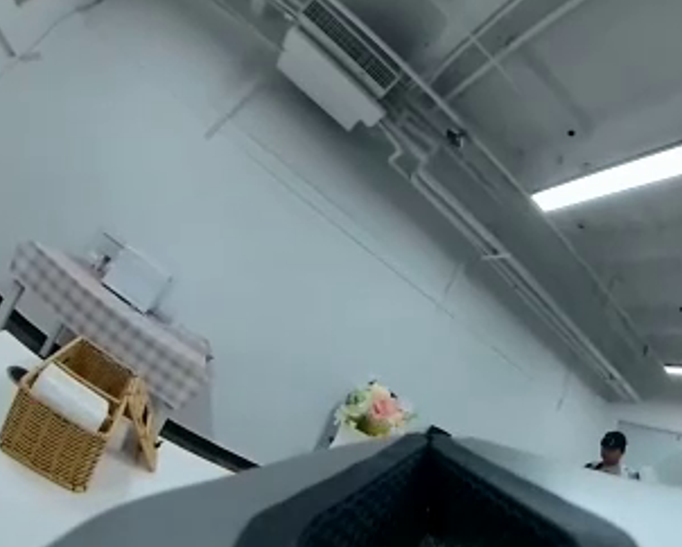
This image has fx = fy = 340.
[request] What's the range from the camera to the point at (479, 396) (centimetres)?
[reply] 325.2cm
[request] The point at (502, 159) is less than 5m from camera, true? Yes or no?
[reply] Yes
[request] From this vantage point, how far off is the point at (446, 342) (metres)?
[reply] 3.178m
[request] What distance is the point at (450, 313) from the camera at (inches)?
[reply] 126.9in
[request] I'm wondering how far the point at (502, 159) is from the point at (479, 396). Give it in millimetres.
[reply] 2458mm
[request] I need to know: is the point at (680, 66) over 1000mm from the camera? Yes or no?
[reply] Yes
